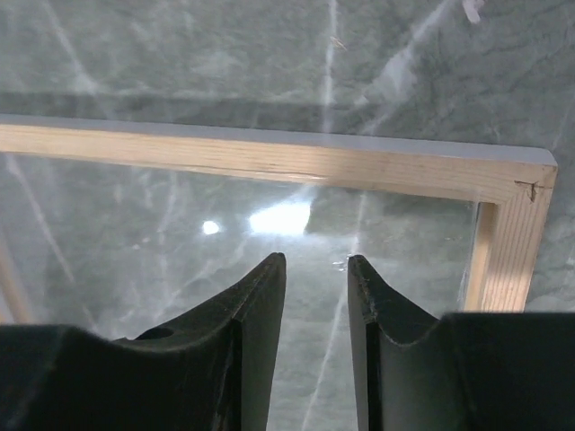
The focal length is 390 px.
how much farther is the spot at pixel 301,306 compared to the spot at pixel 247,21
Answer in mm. 50mm
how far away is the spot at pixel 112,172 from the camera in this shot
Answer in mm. 222mm
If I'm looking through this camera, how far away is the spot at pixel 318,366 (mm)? 220mm
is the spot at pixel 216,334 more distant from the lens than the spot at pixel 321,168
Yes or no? no
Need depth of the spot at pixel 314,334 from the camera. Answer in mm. 212mm
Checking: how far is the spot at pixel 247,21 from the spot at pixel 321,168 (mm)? 66mm
